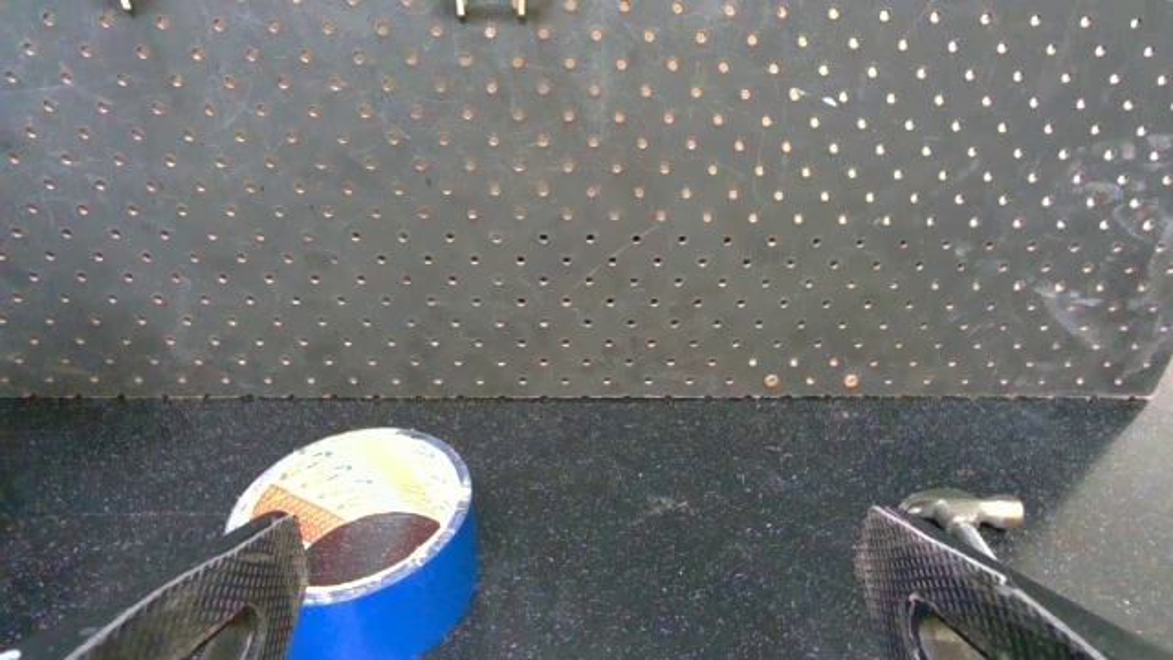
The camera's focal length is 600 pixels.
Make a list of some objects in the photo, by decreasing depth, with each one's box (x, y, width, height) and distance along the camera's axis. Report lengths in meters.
black perforated metal panel: [0, 0, 1173, 396], 0.319 m
metal hammer: [900, 488, 125, 71], 0.285 m
blue round container: [227, 429, 251, 231], 0.216 m

